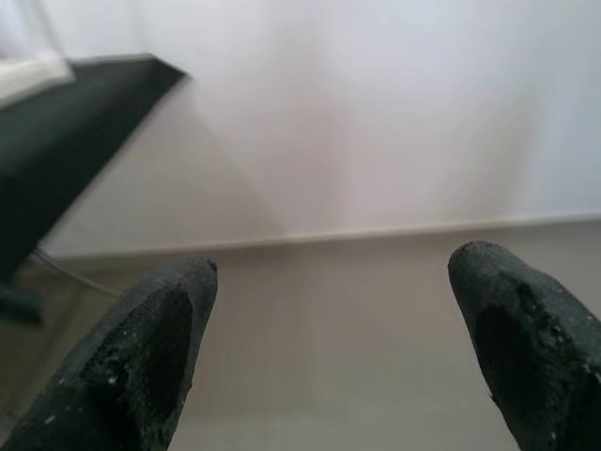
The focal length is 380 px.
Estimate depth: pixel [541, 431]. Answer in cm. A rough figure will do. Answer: 6 cm.
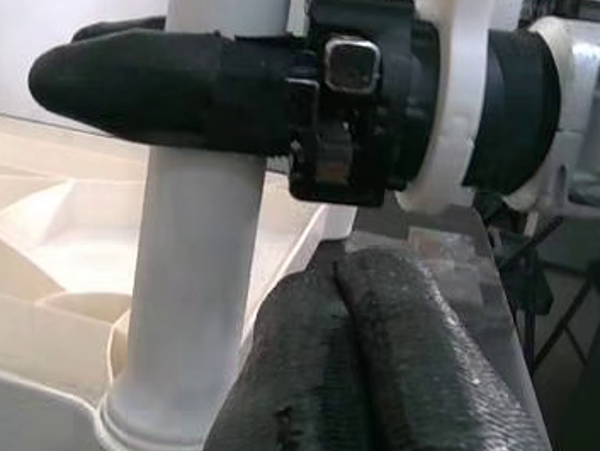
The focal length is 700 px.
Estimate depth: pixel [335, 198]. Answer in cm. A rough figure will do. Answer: 19 cm.
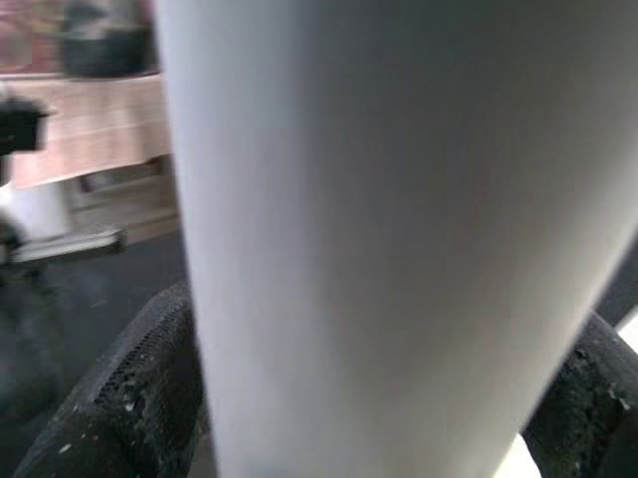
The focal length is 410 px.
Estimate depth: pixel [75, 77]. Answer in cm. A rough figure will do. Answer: 89 cm.
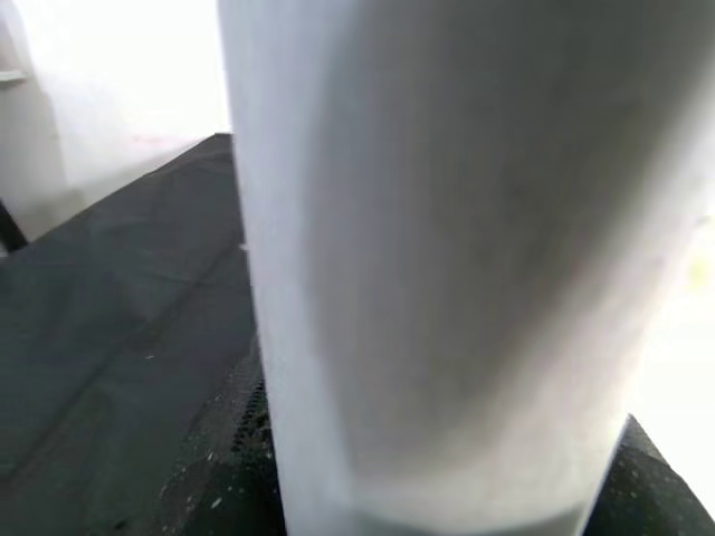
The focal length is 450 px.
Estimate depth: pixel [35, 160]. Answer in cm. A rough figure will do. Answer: 85 cm.
